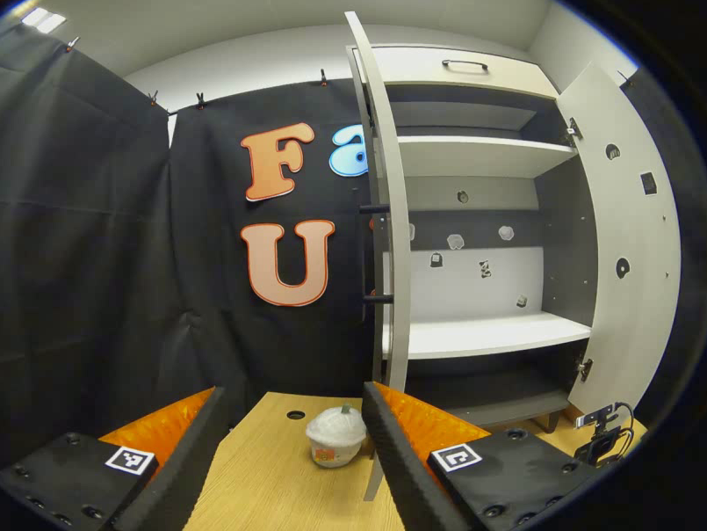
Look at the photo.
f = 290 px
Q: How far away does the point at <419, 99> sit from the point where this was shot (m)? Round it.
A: 0.57 m
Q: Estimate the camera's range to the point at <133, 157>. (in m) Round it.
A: 0.65 m
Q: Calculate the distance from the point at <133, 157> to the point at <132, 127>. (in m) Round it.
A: 0.14 m
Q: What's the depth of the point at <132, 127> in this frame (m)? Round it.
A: 0.62 m
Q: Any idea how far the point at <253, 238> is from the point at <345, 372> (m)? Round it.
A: 0.60 m
